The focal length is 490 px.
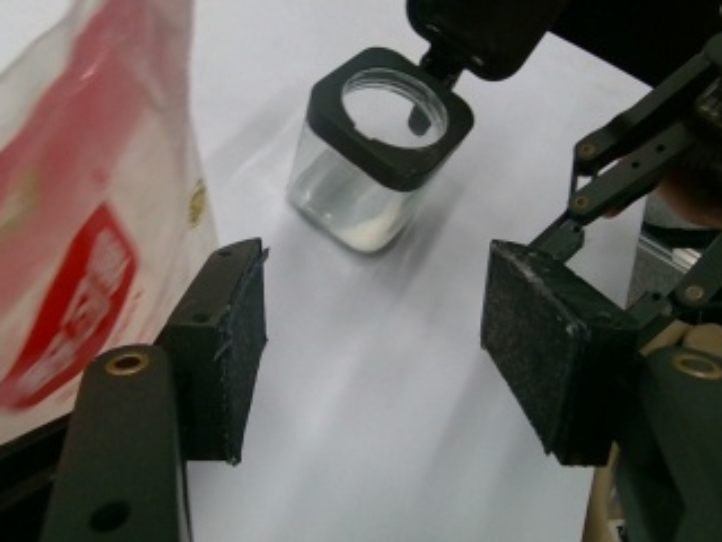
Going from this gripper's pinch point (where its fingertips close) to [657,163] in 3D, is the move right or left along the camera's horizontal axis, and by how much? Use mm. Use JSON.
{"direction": "right", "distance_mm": 110}

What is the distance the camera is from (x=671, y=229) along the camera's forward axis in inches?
54.89

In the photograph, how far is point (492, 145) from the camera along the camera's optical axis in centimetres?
38.2

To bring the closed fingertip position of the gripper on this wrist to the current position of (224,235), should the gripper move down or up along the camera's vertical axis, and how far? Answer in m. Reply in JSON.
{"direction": "up", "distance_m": 0.023}

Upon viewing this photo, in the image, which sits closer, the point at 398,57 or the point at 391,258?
the point at 398,57

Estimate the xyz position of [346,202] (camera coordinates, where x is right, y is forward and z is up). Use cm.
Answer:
(-0.9, 27.5, 3.9)

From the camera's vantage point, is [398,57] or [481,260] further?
[481,260]

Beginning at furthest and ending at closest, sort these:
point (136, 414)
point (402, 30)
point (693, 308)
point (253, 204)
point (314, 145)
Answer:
point (402, 30), point (253, 204), point (314, 145), point (693, 308), point (136, 414)

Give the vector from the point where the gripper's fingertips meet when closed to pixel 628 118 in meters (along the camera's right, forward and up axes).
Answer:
(0.104, 0.090, 0.063)

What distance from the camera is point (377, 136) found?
0.855 feet

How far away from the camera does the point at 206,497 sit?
0.216m

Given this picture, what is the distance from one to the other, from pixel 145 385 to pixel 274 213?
9.55 inches

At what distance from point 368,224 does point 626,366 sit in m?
0.215

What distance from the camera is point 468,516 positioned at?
249 mm

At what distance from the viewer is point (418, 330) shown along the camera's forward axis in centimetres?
29.0

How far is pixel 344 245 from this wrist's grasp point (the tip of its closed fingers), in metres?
0.192

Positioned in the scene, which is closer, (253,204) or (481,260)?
(253,204)

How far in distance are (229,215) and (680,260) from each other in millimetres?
1419

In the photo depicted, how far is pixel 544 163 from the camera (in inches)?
15.29

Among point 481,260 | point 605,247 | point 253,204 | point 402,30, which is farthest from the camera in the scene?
point 402,30

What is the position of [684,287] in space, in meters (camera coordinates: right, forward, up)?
(0.120, 0.190, -0.006)

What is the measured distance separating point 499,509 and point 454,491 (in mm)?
26

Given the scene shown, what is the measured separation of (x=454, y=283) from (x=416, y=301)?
3.1 centimetres

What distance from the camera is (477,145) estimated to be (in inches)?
14.86

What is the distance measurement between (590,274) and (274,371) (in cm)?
23.1

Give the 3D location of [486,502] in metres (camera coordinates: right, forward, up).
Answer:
(0.064, 0.255, -0.119)

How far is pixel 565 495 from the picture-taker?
270 mm
